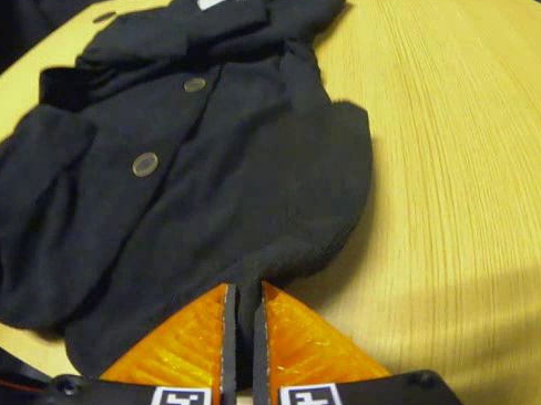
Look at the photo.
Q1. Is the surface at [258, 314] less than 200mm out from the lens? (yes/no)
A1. Yes

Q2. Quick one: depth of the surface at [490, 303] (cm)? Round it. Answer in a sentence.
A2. The surface at [490, 303] appears at a camera distance of 17cm.

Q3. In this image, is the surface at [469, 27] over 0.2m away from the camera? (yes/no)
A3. Yes

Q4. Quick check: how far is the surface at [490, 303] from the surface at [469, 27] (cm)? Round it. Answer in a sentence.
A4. The estimated distance from the surface at [469, 27] to the surface at [490, 303] is 38cm.

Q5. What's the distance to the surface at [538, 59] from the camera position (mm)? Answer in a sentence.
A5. Along the camera's viewing axis, the surface at [538, 59] is 300mm out.

